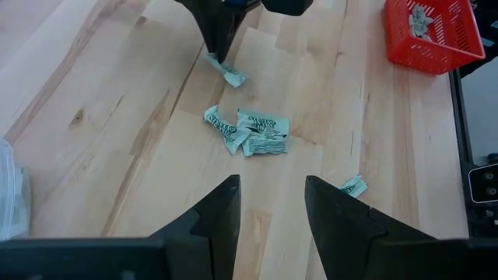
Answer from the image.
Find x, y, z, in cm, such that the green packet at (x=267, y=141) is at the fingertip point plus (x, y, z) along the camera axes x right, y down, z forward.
(0.7, -2.0, 15.9)

